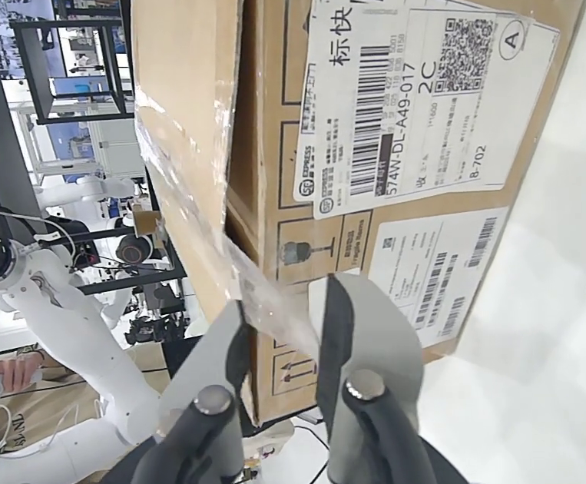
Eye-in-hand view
the spot at pixel x=445, y=124 distance from viewpoint (millimetres): 168
measured depth of the spot at pixel x=300, y=220 (millimetres): 161
nearest to cam (the spot at pixel x=205, y=356|the spot at pixel x=340, y=416): spot at pixel x=340, y=416
the spot at pixel x=227, y=37 or the spot at pixel x=456, y=220 farther away: spot at pixel x=456, y=220
